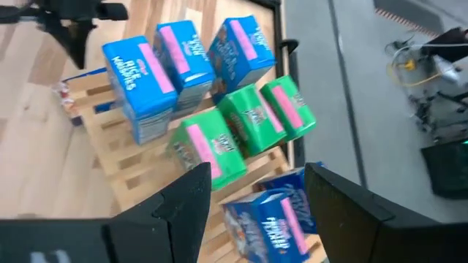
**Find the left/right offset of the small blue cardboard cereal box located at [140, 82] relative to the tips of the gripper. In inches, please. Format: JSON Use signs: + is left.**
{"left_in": 3.8}

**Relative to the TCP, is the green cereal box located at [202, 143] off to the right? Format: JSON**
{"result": false}

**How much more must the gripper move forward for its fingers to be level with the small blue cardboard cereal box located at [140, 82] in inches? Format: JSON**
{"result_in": 4.6}

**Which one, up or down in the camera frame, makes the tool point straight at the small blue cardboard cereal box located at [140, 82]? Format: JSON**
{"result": "up"}

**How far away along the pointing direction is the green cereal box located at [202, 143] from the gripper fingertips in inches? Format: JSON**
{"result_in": 4.3}

